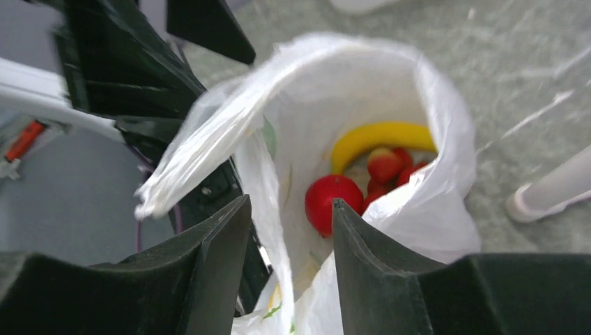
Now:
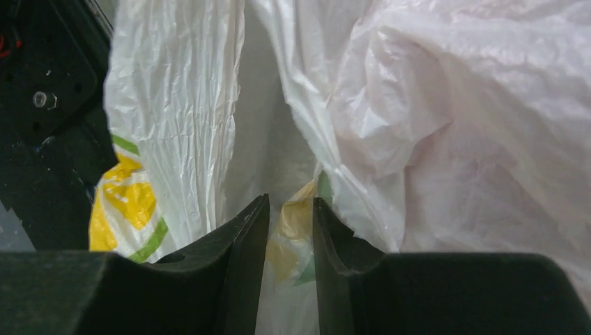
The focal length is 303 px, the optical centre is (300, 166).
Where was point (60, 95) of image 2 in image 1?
[210, 189]
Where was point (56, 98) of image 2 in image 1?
[208, 190]
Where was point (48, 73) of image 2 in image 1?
[207, 180]
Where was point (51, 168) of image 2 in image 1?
[199, 218]
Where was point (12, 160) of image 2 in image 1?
[183, 214]
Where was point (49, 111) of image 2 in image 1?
[204, 194]
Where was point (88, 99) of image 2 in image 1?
[222, 191]
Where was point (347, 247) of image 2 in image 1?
on the gripper
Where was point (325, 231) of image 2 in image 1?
on the gripper
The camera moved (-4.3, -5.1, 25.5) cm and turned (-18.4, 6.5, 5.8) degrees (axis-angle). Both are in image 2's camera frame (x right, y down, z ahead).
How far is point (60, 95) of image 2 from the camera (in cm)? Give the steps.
Same point in image 1: (210, 189)
Lens distortion: small
With the camera's turn undone = (210, 189) rotated by (18.4, -6.5, -5.8) degrees = (166, 101)
Disparity in x = 166 - 60 = 106 px
Pixels from centre = 166 - 300 = -134 px
Depth = (focal length * move right - pixels from centre * move ahead) / disparity = (303 * (-4.3) - (-134) * 25.5) / 106 = (-1302.9 - (-3417)) / 106 = 2114.1 / 106 = 19.9 cm
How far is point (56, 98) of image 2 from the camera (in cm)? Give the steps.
Same point in image 1: (208, 190)
Lens distortion: small
With the camera's turn undone = (208, 190) rotated by (18.4, -6.5, -5.8) degrees = (164, 102)
Disparity in x = 164 - 56 = 108 px
Pixels from centre = 164 - 300 = -136 px
Depth = (focal length * move right - pixels from centre * move ahead) / disparity = (303 * (-4.3) - (-136) * 25.5) / 108 = (-1302.9 - (-3468)) / 108 = 2165.1 / 108 = 20.0 cm
